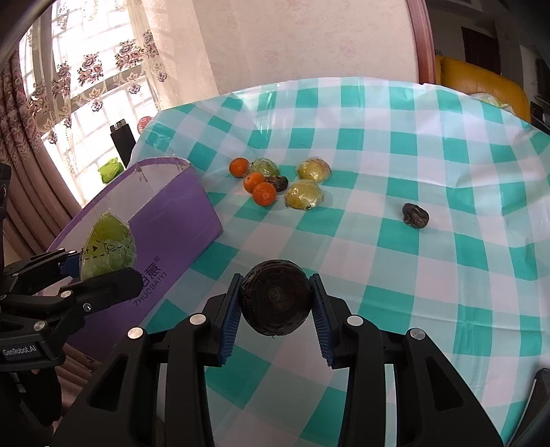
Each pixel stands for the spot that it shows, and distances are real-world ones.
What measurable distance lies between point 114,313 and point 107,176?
89.4 centimetres

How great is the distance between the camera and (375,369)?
51mm

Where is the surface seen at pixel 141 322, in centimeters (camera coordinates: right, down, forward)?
(-18.9, 13.1, 23.1)

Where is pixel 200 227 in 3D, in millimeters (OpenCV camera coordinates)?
(-108, -2, 289)

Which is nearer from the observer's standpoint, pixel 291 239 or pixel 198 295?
pixel 198 295

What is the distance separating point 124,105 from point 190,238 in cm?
126.6

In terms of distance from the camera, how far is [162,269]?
0.246m

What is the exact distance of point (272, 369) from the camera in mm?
168

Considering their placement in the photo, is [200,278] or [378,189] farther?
[378,189]

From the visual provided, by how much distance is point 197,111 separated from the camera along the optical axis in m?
0.454

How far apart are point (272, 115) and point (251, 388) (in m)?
0.558

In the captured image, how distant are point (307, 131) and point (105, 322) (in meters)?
0.521

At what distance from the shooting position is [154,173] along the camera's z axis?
0.380 m

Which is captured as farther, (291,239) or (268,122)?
(268,122)

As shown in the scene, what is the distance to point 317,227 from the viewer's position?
29.1 centimetres

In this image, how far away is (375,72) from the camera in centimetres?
58.1

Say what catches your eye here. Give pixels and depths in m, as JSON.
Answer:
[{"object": "purple box", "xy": [179, 220], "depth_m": 0.253}]

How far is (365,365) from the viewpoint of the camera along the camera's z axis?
54 mm
